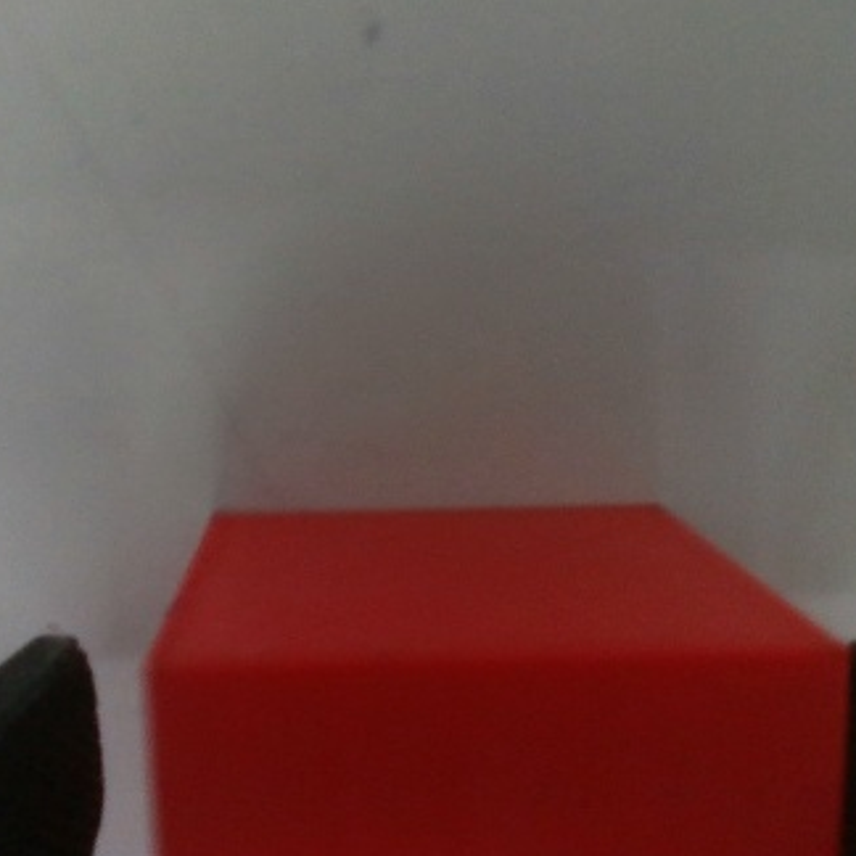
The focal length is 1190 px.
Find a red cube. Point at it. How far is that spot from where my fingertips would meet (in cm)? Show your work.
Where the fingertips would meet: at (455, 741), depth ~ 11.9 cm
Red cube: at (498, 704), depth ~ 9.2 cm
Forward = object depth - fingertip depth = 9.2 - 11.9 = -2.7 cm
Right of the fingertips ~ 0.2 cm
Down from the fingertips ~ -1.0 cm
Total distance = sqrt(forward**2 + right**2 + down**2) = sqrt((-2.7)**2 + 0.2**2 + (-1.0)**2) = 2.9 cm
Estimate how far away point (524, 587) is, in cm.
10.8
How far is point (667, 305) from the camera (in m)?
0.131
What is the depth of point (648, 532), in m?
0.127
